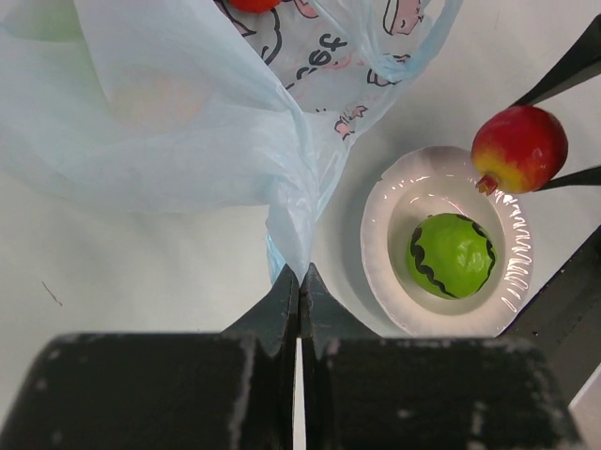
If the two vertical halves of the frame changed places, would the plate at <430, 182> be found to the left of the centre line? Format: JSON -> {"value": "yes"}
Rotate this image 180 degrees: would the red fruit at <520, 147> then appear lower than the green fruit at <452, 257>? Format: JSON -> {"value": "yes"}
